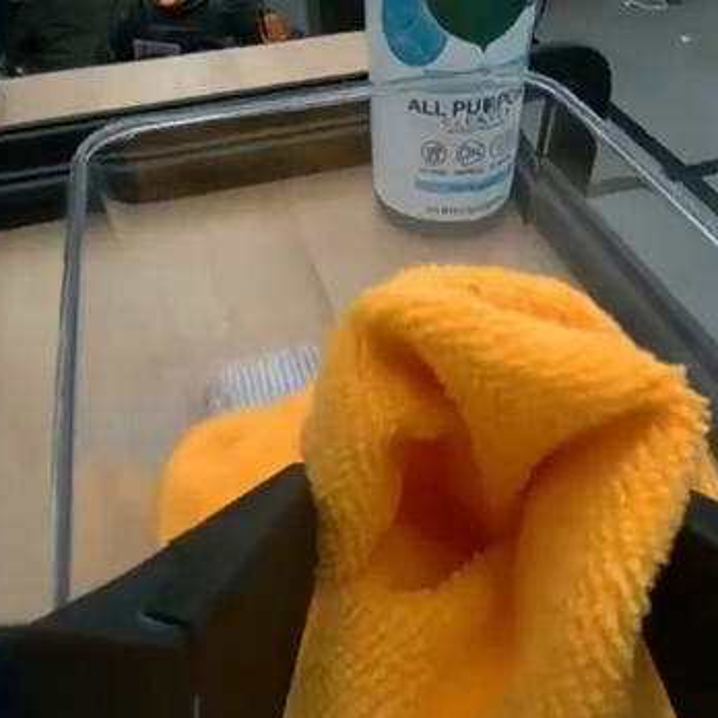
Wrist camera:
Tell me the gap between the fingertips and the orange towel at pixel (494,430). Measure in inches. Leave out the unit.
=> 0.9
